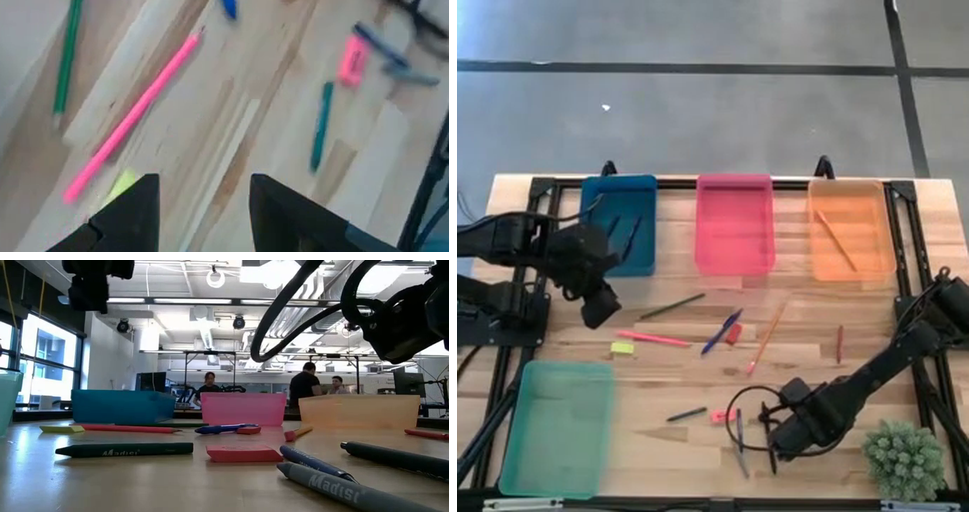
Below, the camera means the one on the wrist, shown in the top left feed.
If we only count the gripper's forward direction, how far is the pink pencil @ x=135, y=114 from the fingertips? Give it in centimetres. 18.7 centimetres.
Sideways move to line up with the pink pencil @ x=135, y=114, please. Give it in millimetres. 42 millimetres to the left.
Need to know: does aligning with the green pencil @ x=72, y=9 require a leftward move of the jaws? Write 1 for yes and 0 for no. 1
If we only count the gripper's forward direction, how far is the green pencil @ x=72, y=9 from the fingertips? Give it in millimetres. 198 millimetres.
